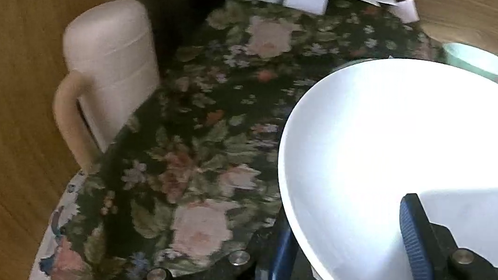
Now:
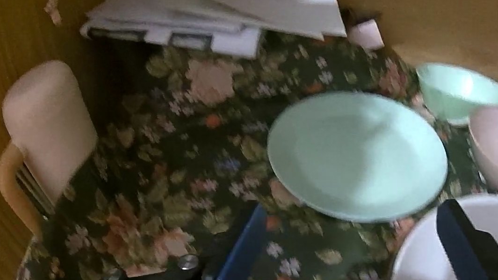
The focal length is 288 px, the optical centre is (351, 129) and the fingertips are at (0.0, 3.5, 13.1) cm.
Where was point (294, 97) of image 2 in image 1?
[340, 60]
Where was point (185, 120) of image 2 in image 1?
[238, 73]
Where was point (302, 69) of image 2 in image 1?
[352, 34]
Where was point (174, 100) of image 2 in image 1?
[231, 53]
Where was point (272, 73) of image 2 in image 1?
[326, 34]
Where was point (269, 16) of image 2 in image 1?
out of view
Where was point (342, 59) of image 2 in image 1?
[385, 28]
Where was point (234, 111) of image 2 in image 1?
[284, 67]
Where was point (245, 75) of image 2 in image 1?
[303, 34]
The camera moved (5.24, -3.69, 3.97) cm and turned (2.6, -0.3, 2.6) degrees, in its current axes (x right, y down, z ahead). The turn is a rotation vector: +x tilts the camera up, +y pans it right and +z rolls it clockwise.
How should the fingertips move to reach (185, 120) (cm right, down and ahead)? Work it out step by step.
Match in image 1: (238, 73)
Lens distortion: too large to triangulate
Depth by eye ≈ 29.0 cm
Right of the camera ≈ -19.1 cm
Down from the camera ≈ -1.0 cm
From the fingertips = (right, down, depth) - fingertips = (-19.1, -1.0, 29.0) - (0.0, 3.5, 13.1) = (-19.1, -4.5, 15.9) cm
Is that point where the fingertips would close? no
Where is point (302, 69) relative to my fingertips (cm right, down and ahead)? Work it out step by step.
Match in image 1: (352, 34)
Lens distortion: small
Corrected for the turn = (352, 34) rotated by (-2.6, 0.3, -2.6) degrees = (350, 48)
Shift in x = 350 - 302 = 48 px
Pixels from centre = 350 - 351 = -1 px
Depth = (focal length × move right - pixels from centre × move ahead) / shift = (288 × 5.24 - (-1) × 3.97) / 48 = (1509.12 - (-3.97)) / 48 = 1513.09 / 48 = 31.5 cm
Right of the camera ≈ -5.5 cm
Down from the camera ≈ -6.7 cm
From the fingertips = (right, down, depth) - fingertips = (-5.5, -6.7, 31.5) - (0.0, 3.5, 13.1) = (-5.5, -10.2, 18.4) cm
Is that point where the fingertips would close? no
